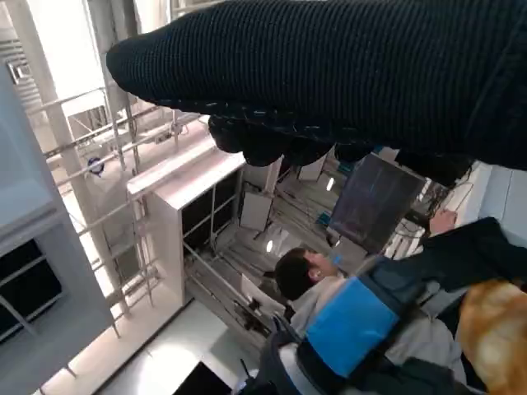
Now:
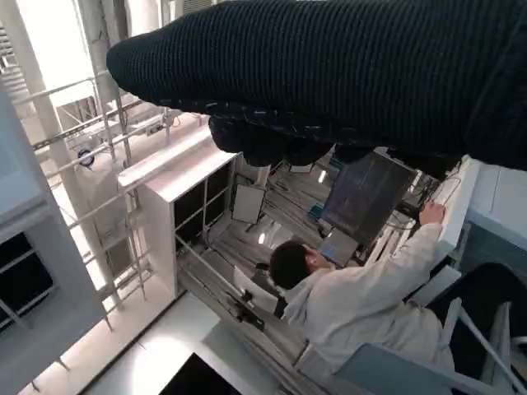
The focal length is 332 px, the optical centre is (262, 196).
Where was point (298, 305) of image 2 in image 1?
[305, 314]
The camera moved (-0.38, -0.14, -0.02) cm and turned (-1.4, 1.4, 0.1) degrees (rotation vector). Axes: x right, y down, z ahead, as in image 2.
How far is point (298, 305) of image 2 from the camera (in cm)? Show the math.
Match in image 1: (305, 314)
Lens distortion: small
Corrected for the turn = (305, 314) rotated by (1.4, -1.4, -0.1) degrees = (297, 305)
Disparity in x = 297 - 298 = -1 px, too small to triangulate
Depth by eye ≈ 109.8 cm
